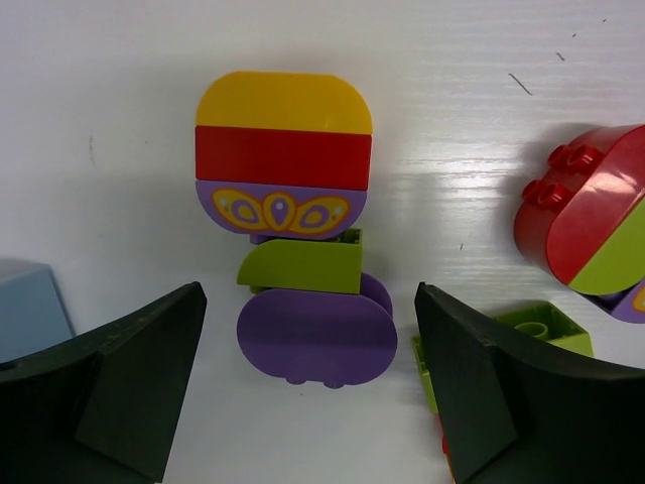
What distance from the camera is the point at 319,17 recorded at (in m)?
0.158

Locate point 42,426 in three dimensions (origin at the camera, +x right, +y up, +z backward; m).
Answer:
(-0.047, -0.031, -0.065)

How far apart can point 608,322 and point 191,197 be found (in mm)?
193

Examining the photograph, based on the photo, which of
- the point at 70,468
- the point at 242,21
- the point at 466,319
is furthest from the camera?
the point at 242,21

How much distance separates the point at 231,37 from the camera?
0.535 feet

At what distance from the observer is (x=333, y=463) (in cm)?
20.1

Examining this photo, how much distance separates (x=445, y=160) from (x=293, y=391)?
13.0 centimetres

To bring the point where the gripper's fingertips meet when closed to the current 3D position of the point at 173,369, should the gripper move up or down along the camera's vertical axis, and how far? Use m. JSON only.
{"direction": "down", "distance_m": 0.020}

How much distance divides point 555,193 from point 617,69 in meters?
0.060

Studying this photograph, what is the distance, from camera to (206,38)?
0.164 m

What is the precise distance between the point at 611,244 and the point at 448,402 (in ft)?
0.269

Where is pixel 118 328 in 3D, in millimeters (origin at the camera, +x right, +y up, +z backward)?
(-52, -22, -99)

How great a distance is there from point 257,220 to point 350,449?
0.424ft

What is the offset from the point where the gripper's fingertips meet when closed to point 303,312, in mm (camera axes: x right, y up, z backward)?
(-2, -8, -3)

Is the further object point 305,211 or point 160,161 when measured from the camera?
point 160,161

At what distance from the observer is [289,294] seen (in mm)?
151

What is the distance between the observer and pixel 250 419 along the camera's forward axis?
0.659 ft

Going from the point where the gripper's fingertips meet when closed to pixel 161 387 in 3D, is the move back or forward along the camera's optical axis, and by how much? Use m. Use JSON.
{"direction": "back", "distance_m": 0.038}

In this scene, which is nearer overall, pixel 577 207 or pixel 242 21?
pixel 577 207

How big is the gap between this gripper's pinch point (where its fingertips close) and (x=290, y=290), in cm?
0.7

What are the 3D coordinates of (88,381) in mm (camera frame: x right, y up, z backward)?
(-47, -28, -77)

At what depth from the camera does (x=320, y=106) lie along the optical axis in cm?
13.7

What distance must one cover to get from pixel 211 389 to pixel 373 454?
8.8 centimetres

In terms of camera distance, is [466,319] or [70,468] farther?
[466,319]

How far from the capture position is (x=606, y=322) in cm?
17.1

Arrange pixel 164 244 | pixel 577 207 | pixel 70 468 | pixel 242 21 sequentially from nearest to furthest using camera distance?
pixel 70 468, pixel 577 207, pixel 242 21, pixel 164 244

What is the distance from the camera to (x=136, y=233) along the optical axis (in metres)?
0.186
